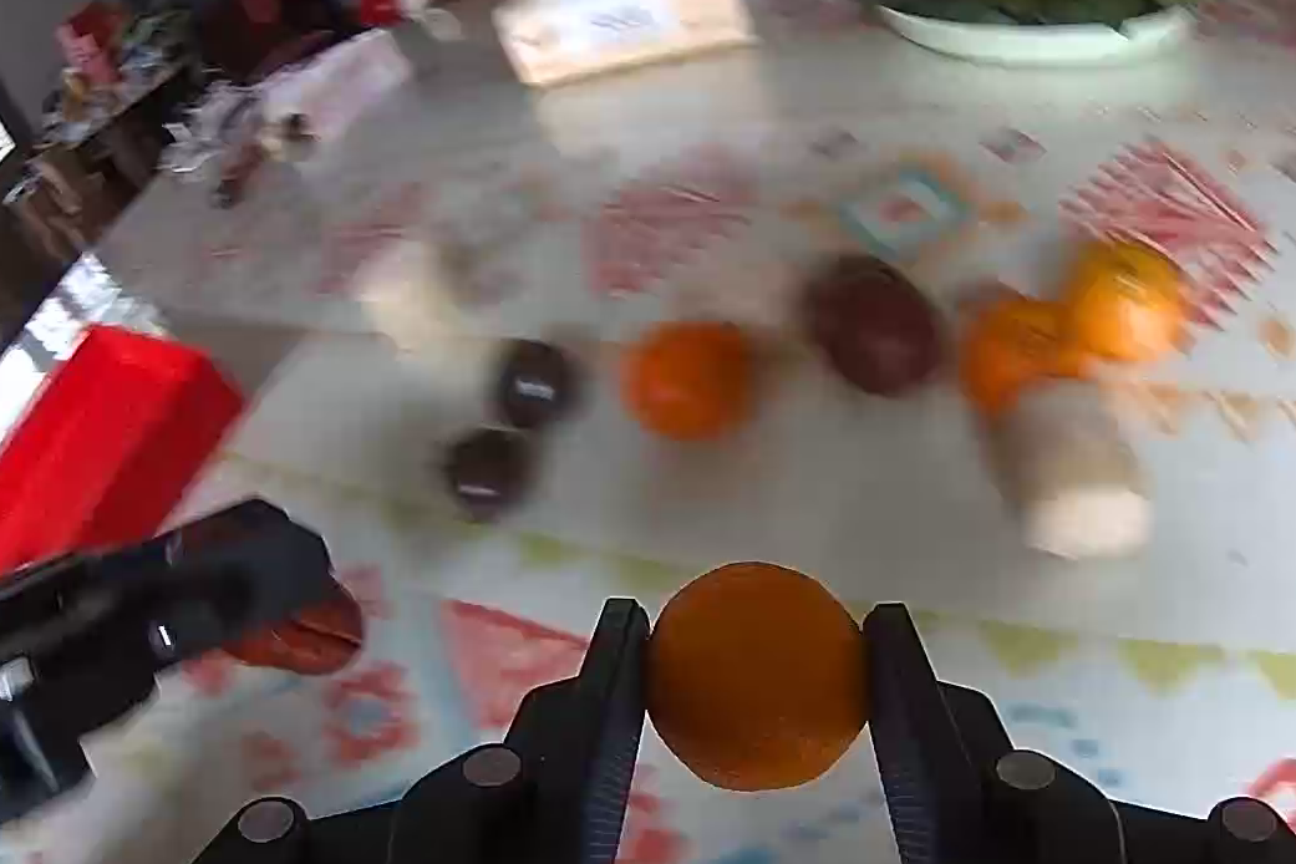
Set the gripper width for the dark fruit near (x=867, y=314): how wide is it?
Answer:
1.1 in
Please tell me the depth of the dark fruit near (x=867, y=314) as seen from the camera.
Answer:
7.3 in
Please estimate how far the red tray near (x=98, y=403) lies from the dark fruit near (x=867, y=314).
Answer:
18.6 in
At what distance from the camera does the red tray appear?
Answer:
14.0 in
